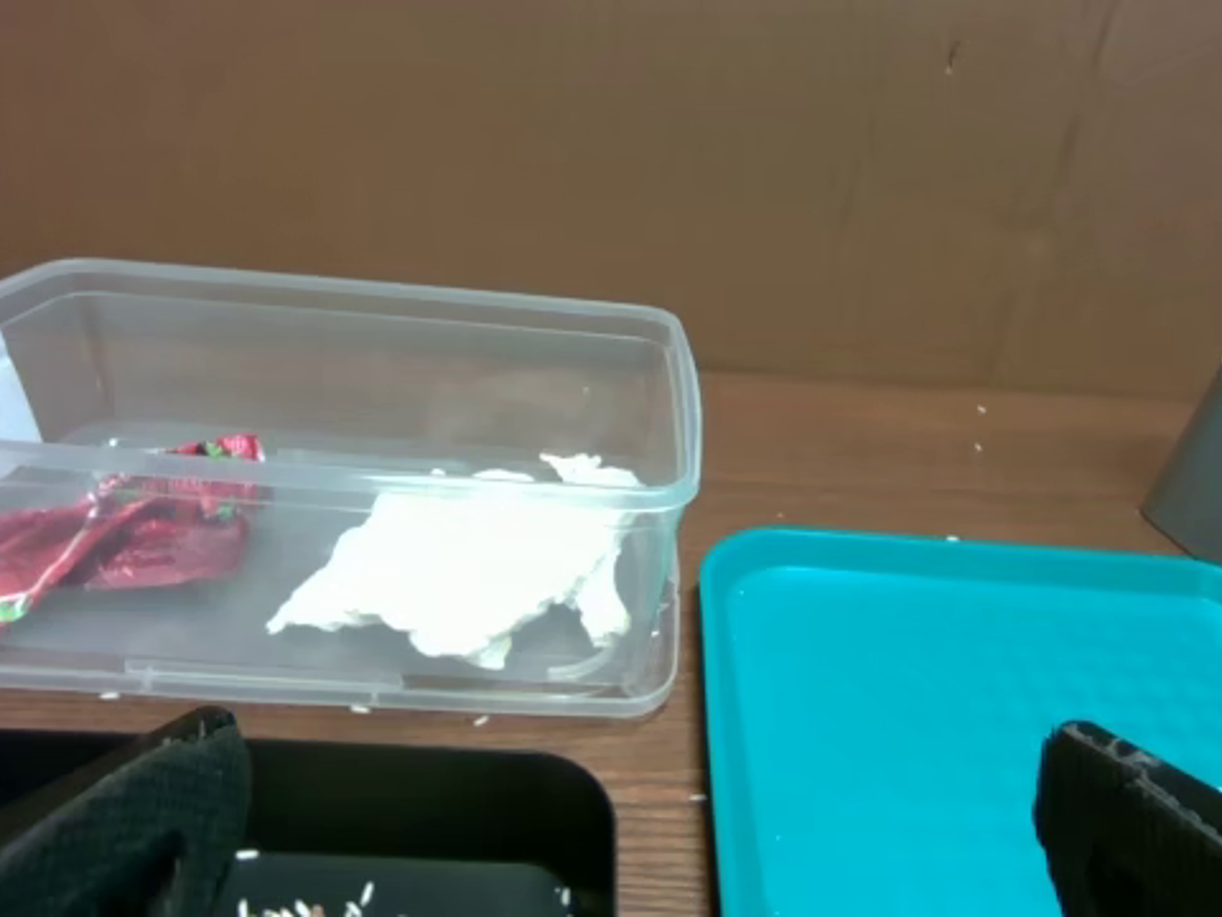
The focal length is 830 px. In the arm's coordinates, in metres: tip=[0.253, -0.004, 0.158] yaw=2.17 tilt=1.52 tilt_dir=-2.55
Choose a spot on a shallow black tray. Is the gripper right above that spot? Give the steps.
Shallow black tray: at (472, 829)
Going straight down, the gripper lands: below the image
Gap right in the image ≈ -0.038 m
Gap up in the image ≈ 0.104 m
Image right, in the arm's axes = (cos(yaw), sin(yaw)) = (cos(2.17), sin(2.17)) = (-0.564, 0.826)
Image up, in the arm's axes = (-sin(yaw), cos(yaw)) = (-0.826, -0.564)
Move = gap right × image right + gap up × image up = -0.038 × (-0.564, 0.826) + 0.104 × (-0.826, -0.564) = (-0.064, -0.090) m
Goal = tip + move = (0.253, -0.004) + (-0.064, -0.090) = (0.189, -0.094) m
Length of the move = √((-0.064)² + (-0.090)²) = 0.110 m
Lined up (within 0.02 m)? 0.110 ≥ 0.02, so no
